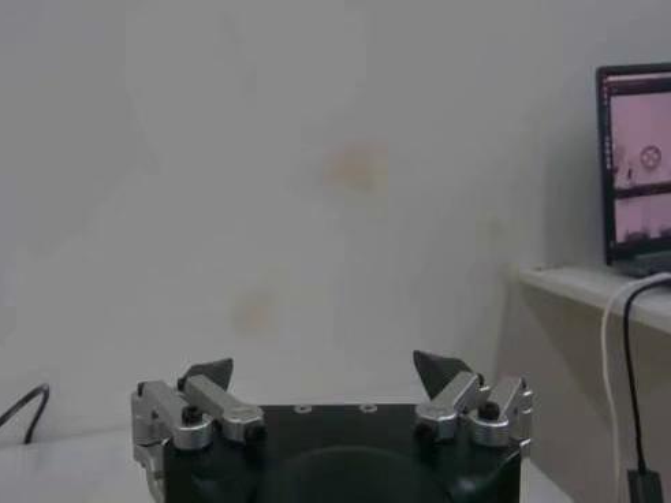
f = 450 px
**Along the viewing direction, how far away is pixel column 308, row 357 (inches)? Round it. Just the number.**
25

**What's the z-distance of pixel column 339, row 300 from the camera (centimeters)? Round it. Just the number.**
64

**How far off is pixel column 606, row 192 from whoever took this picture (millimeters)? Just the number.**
598

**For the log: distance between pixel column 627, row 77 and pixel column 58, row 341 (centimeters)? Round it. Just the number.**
81

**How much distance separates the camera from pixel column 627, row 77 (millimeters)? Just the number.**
597

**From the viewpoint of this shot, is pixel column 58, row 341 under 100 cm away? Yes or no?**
Yes

